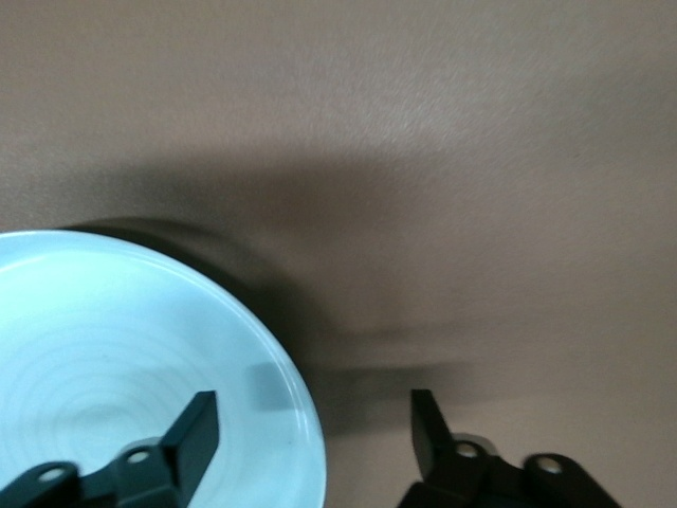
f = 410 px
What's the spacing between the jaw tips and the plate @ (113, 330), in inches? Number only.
3.4
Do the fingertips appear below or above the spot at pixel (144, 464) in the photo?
above
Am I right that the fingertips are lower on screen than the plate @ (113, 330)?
yes
